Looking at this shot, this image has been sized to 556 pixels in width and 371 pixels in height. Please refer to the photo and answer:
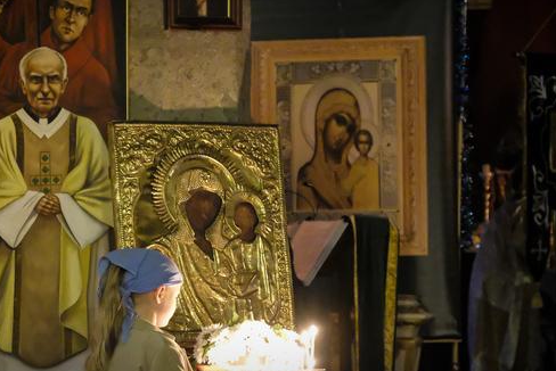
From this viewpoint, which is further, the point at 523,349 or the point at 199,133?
the point at 523,349

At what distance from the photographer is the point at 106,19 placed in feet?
33.1

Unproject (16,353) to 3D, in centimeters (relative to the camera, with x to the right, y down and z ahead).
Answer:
(-127, 82, 1006)

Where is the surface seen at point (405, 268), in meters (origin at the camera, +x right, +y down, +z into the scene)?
(0.90, 0.59, 14.78)

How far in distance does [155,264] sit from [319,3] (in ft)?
26.2

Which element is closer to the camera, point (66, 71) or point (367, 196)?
point (66, 71)

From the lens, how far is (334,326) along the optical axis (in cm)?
1173

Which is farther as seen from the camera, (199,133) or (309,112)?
(309,112)

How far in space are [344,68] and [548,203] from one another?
256cm

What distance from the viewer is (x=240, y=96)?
33.4 ft

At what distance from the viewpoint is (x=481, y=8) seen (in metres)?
15.7

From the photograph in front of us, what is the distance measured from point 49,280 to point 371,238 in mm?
2186

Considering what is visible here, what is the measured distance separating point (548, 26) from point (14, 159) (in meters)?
6.94

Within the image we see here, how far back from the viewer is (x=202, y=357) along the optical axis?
888cm

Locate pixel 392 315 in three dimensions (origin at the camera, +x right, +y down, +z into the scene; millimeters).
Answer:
(645, 735, 11717)

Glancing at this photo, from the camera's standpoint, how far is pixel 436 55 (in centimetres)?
1474

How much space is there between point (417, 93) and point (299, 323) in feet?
11.1

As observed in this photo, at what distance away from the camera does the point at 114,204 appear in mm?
9580

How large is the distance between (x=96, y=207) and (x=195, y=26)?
1003 mm

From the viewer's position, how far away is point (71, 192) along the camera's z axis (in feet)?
33.1

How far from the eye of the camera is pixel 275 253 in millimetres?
9816
